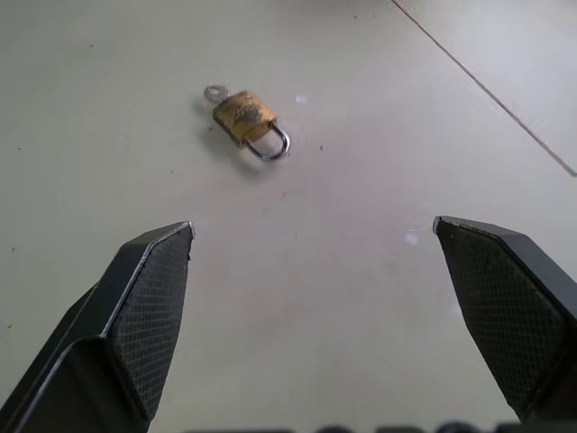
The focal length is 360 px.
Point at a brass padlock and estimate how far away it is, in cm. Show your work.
Pixel: (241, 113)
Edge pixels: (230, 136), (263, 103)
Apparent size = sqrt((263 - 230)^2 + (136 - 103)^2) = 47 px
Real size ≈ 2.4 cm
Depth = focal length * real size / apparent size = 360 * 2.4 / 47 = 18.4 cm
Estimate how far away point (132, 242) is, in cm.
7.7
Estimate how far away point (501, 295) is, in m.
0.071
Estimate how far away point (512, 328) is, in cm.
6.9
